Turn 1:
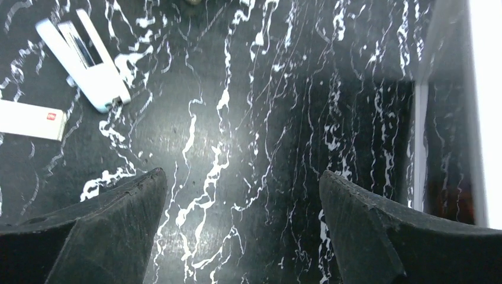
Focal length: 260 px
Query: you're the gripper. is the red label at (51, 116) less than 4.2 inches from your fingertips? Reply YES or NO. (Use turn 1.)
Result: NO
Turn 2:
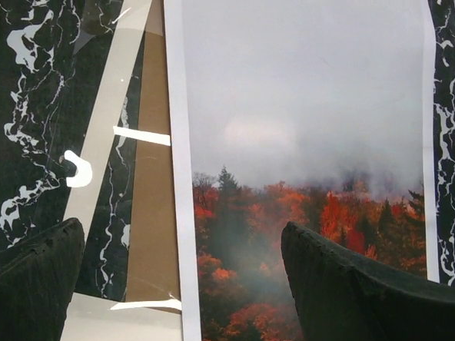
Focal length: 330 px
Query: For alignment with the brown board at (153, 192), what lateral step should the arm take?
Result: 1.2 inches to the left
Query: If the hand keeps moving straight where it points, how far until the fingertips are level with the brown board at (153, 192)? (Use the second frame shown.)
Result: 4.5 inches
